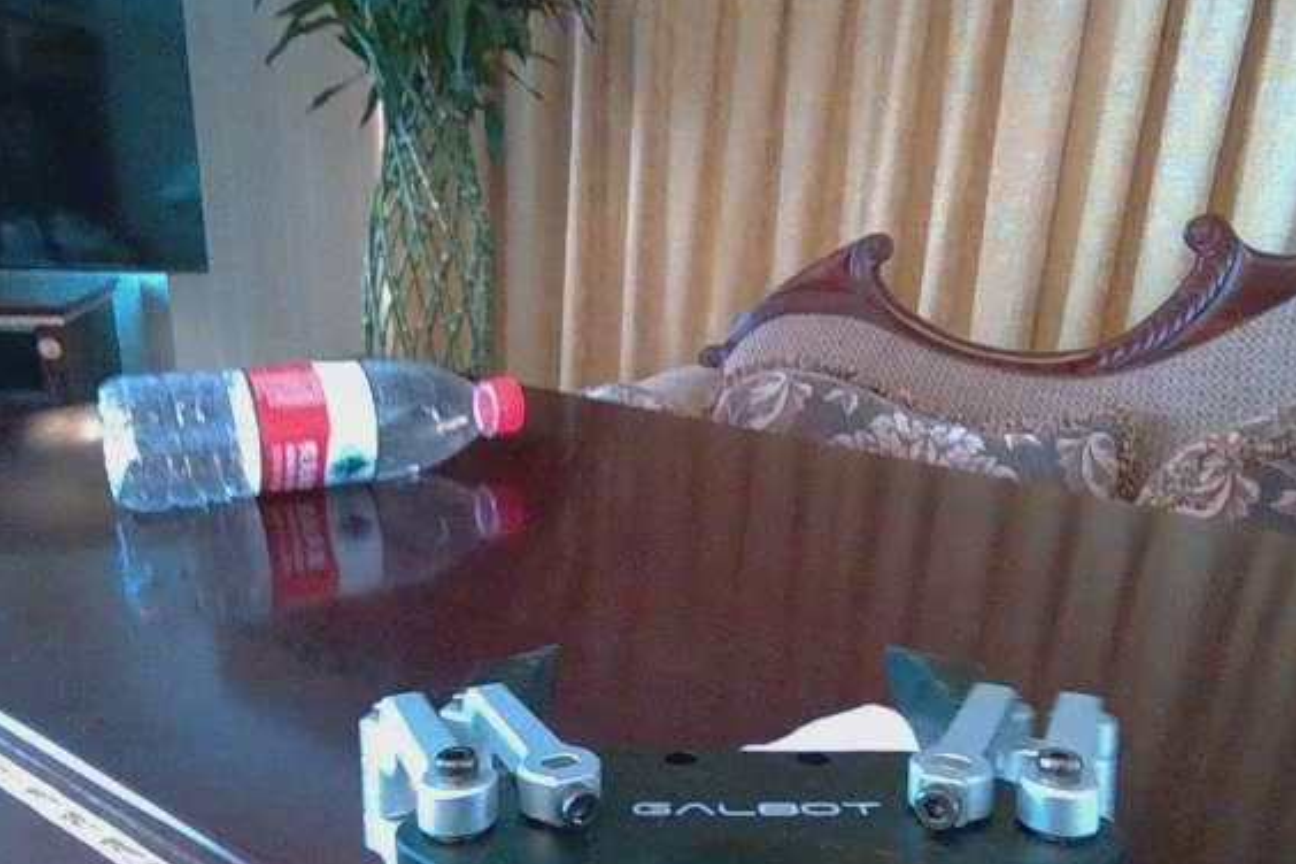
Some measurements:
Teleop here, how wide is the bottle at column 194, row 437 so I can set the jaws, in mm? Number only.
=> 61
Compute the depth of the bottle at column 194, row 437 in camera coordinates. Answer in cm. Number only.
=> 40.9
